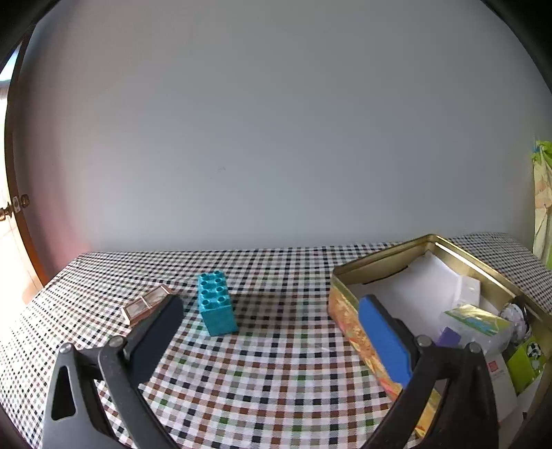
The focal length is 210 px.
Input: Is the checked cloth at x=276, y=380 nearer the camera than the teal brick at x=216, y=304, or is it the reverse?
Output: The checked cloth.
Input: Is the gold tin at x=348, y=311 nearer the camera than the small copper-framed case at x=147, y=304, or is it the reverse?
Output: The gold tin.
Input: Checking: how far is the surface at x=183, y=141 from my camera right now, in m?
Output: Around 0.320 m.
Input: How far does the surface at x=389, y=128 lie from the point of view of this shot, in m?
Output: Around 0.276 m.
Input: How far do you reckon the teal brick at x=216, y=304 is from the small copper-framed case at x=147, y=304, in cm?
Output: Around 10.5 cm.
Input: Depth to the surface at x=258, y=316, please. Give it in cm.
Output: Around 22.6 cm.
